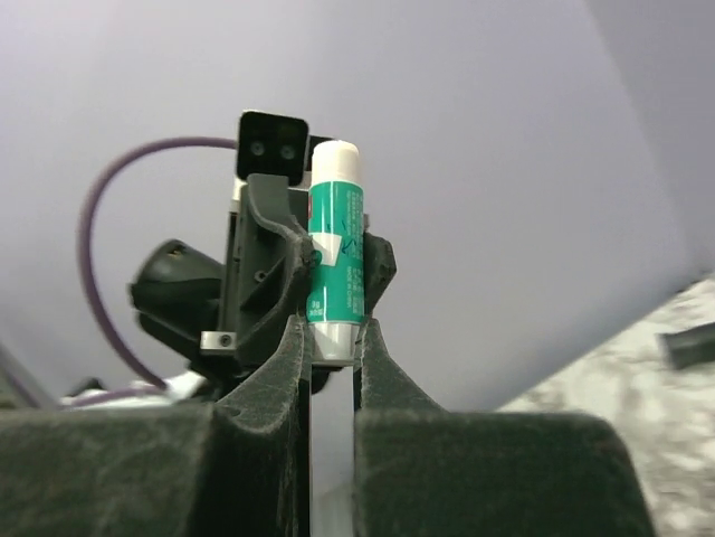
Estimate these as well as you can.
- object width the white cap at column 336, row 157: 0.7 inches
